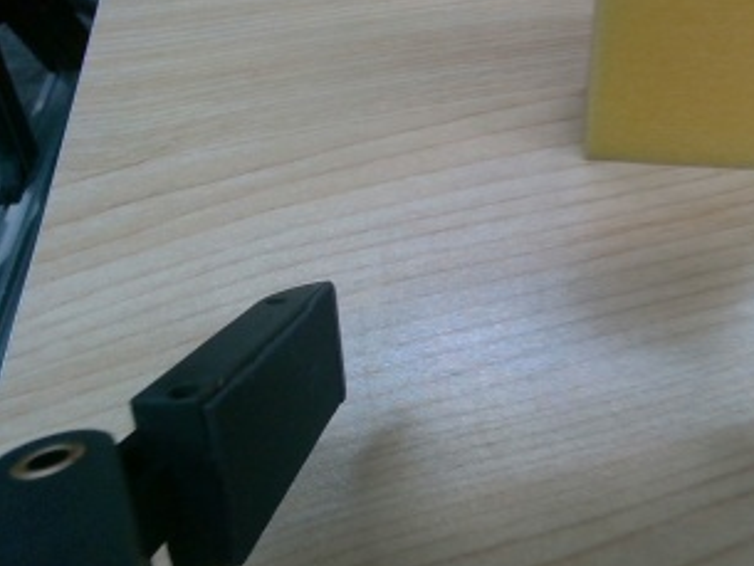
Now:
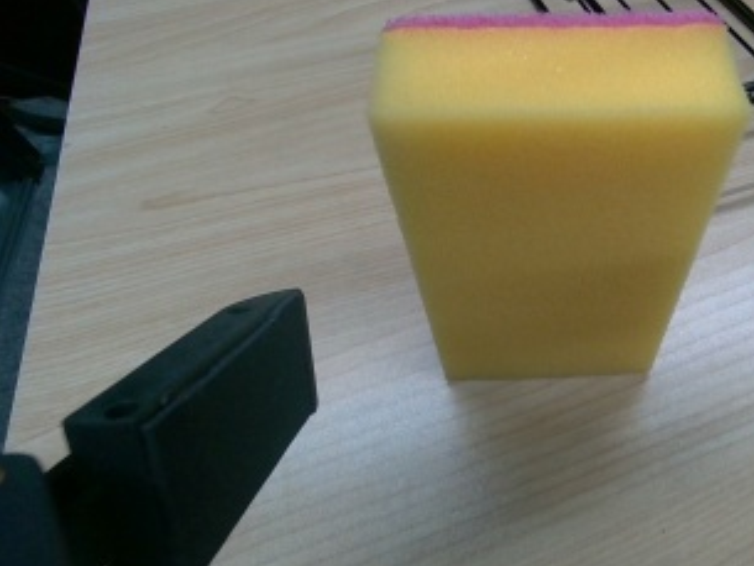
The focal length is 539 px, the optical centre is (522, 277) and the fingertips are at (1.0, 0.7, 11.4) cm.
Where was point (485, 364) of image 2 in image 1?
[640, 146]
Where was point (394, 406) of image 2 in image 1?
[517, 181]
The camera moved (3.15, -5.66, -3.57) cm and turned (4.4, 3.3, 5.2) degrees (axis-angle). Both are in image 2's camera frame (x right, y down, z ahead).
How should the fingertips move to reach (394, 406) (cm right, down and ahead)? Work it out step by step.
In image 1: (517, 181)
Lens distortion: small
Corrected for the turn = (517, 181) rotated by (-4.4, -3.3, -5.2) degrees = (479, 225)
Shift in y = 225 − 406 = -181 px
Pixels from centre = 225 − 277 = -52 px
Depth = (focal length × move down − pixels from centre × move ahead) / shift = (539 × (-5.66) − (-52) × (-3.57)) / (-181) = (-3050.74 − 185.64) / (-181) = -3236.38 / (-181) = 17.9 cm
Right of the camera = (x − centre x) × depth / focal length = (394 − 522) × 17.9 / 539 = -4.3 cm
Down from the camera = (y − centre y) × depth / focal length = (406 − 277) × 17.9 / 539 = 4.3 cm
From the fingertips = (right, down, depth) − fingertips = (-4.3, 4.3, 17.9) − (1.0, 0.7, 11.4) = (-5.3, 3.6, 6.5) cm
Is that point where the fingertips would close? no
